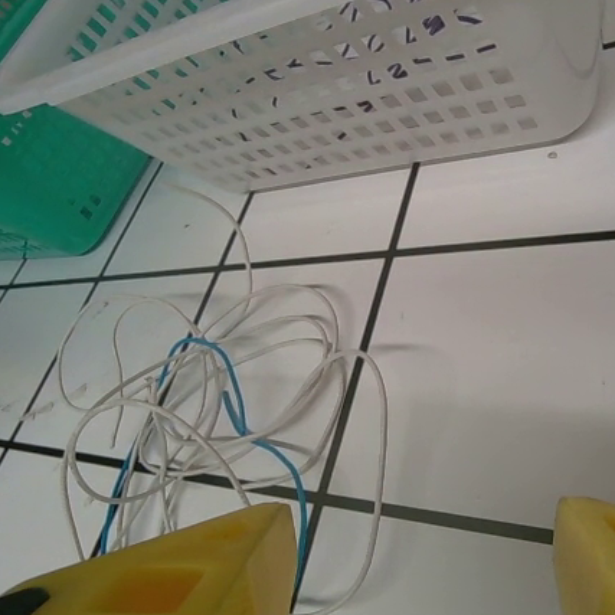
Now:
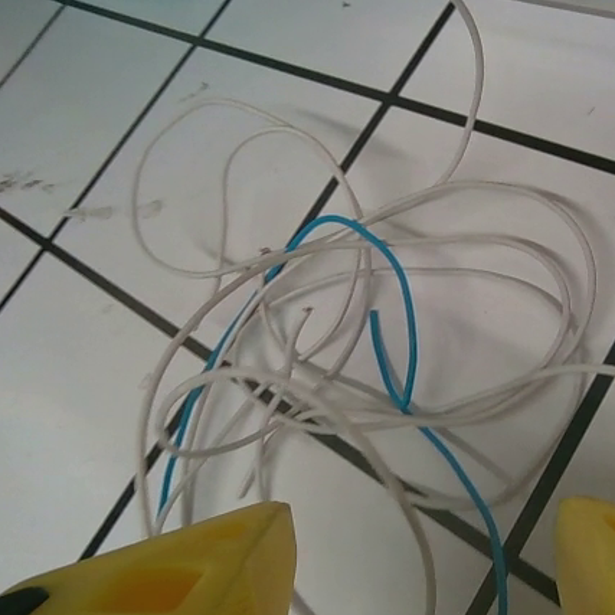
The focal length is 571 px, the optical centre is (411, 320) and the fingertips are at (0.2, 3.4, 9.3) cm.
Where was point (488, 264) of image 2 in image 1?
[284, 337]
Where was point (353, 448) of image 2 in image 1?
[221, 476]
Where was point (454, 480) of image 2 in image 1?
[281, 467]
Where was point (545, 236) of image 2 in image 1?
[309, 309]
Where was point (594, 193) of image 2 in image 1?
[335, 275]
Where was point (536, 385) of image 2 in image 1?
[318, 384]
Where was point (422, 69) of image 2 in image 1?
[236, 245]
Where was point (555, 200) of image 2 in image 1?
[313, 287]
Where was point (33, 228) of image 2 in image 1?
out of view
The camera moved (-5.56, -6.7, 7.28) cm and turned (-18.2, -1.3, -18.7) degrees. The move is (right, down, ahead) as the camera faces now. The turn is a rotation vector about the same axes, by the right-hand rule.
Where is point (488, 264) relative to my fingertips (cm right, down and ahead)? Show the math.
Same point in image 1: (284, 337)
Lens distortion: small
Corrected for the turn = (284, 337) rotated by (18.2, 1.3, 18.7) degrees = (323, 112)
Disparity in x = 323 − 488 = -165 px
Pixels from centre = 323 − 411 = -88 px
Depth = (focal length × move right − pixels from centre × move ahead) / disparity = (571 × (-5.56) − (-88) × 7.28) / (-165) = (-3174.76 − (-640.64)) / (-165) = -2534.12 / (-165) = 15.4 cm
Right of the camera = (x − centre x) × depth / focal length = (488 − 411) × 15.4 / 571 = 2.1 cm
Down from the camera = (y − centre y) × depth / focal length = (264 − 320) × 15.4 / 571 = -1.5 cm
From the fingertips = (right, down, depth) − fingertips = (2.1, -1.5, 15.4) − (0.2, 3.4, 9.3) = (1.9, -4.9, 6.1) cm
Between the fingers? no
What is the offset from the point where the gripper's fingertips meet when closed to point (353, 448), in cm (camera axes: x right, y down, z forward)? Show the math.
Same point in image 1: (221, 476)
Lens distortion: small
Corrected for the turn = (221, 476) rotated by (18.2, 1.3, 18.7) degrees = (229, 229)
Disparity in y = 229 − 448 = -219 px
Pixels from centre = 229 − 320 = -91 px
Depth = (focal length × move down − pixels from centre × move ahead) / disparity = (571 × (-6.7) − (-91) × 7.28) / (-219) = (-3825.7 − (-662.48)) / (-219) = -3163.22 / (-219) = 14.4 cm
Right of the camera = (x − centre x) × depth / focal length = (353 − 411) × 14.4 / 571 = -1.5 cm
Down from the camera = (y − centre y) × depth / focal length = (448 − 320) × 14.4 / 571 = 3.2 cm
From the fingertips = (right, down, depth) − fingertips = (-1.5, 3.2, 14.4) − (0.2, 3.4, 9.3) = (-1.7, -0.2, 5.1) cm
Between the fingers? no
